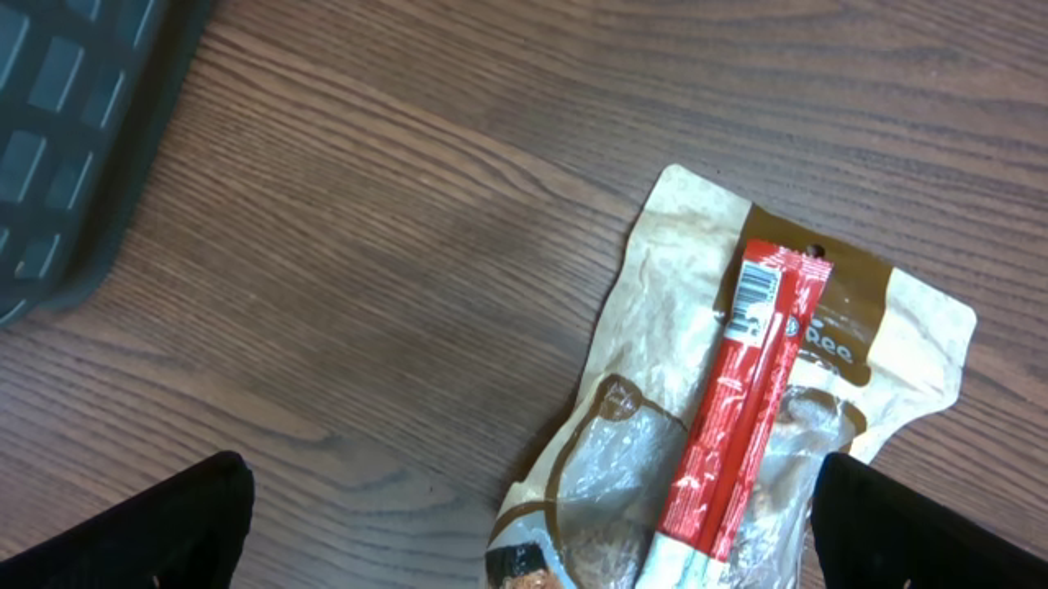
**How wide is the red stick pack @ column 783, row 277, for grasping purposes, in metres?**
0.028 m

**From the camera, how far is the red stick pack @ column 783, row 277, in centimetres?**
21.4 cm

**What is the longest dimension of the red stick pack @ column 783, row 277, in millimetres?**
125 mm

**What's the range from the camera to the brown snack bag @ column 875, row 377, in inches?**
8.8 in

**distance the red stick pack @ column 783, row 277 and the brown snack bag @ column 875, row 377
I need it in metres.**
0.062 m

